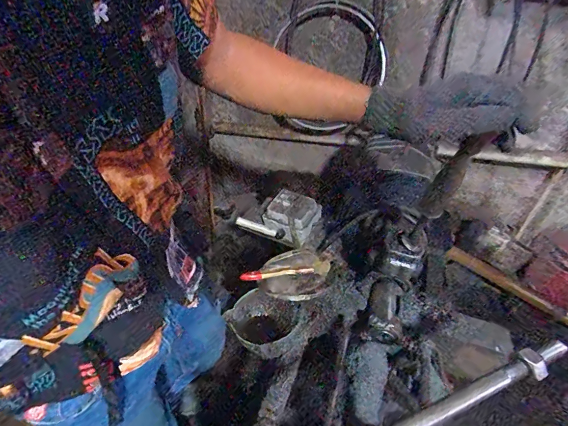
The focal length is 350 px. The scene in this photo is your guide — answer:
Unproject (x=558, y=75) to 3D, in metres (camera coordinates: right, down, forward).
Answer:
(0.897, -0.450, 1.150)

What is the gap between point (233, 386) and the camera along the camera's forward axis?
64.2 cm

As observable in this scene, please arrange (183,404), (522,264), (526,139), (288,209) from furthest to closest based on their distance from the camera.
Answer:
(522,264) > (526,139) > (288,209) > (183,404)

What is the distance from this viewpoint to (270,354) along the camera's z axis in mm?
657

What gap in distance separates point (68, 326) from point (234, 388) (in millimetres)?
424

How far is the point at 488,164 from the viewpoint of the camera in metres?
1.410

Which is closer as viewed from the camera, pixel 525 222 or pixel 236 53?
pixel 236 53

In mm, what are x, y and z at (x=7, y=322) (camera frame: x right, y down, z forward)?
(-195, 77, 248)

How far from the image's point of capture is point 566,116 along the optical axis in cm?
117.1

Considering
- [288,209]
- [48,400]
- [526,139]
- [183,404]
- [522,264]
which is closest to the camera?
[48,400]

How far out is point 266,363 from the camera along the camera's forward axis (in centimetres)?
65.4

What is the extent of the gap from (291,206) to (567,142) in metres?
1.103

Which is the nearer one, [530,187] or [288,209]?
[288,209]

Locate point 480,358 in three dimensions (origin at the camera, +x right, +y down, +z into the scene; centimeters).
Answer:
(34.5, 25.5, 61.9)

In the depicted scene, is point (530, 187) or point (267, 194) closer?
point (267, 194)

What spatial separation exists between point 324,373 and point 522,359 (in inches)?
14.35

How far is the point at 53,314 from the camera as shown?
270mm

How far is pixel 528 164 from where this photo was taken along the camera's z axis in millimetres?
1303

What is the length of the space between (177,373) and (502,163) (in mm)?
1362

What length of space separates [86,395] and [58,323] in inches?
8.33

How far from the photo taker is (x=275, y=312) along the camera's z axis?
0.685 m

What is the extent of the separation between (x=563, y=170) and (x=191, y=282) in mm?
1384

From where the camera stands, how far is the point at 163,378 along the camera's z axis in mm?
630
